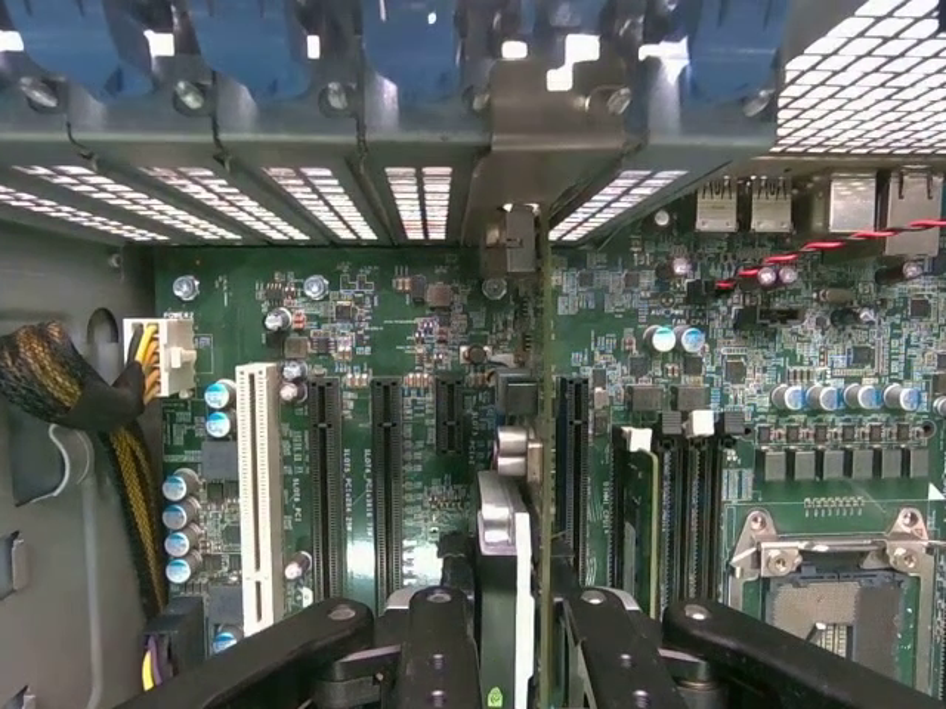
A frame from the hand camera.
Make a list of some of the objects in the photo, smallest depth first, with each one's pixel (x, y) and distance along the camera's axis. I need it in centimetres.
- blue plastic clip: [99, 46]; 7.0 cm
- blue plastic clip: [260, 45]; 7.0 cm
- blue plastic clip: [411, 43]; 7.1 cm
- blue plastic clip: [733, 46]; 7.2 cm
- black cable bundle: [43, 374]; 12.1 cm
- white power connector: [176, 344]; 17.3 cm
- white PCI slot: [257, 402]; 17.9 cm
- silver capacitor: [181, 542]; 18.3 cm
- silver capacitor: [182, 483]; 18.3 cm
- silver capacitor: [178, 516]; 18.4 cm
- silver capacitor: [179, 570]; 18.4 cm
- black PCI slot: [324, 399]; 18.9 cm
- black PCI slot: [386, 392]; 19.0 cm
- black PCI slot: [448, 387]; 19.1 cm
- black PCI slot: [572, 448]; 19.2 cm
- silver capacitor: [788, 398]; 19.3 cm
- silver capacitor: [819, 398]; 19.4 cm
- silver capacitor: [858, 396]; 19.4 cm
- green motherboard: [770, 454]; 19.5 cm
- silver capacitor: [896, 396]; 19.5 cm

